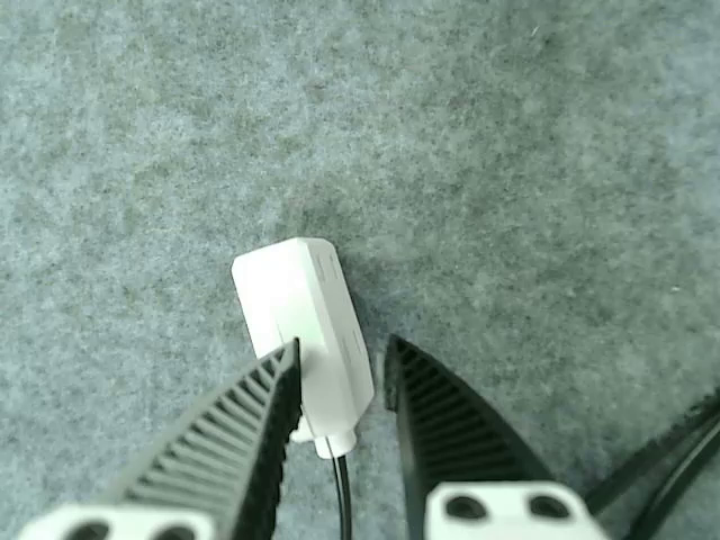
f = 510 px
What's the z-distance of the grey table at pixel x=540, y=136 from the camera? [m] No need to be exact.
0.15
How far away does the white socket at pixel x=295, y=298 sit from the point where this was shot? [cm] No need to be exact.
13
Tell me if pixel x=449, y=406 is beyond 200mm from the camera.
No
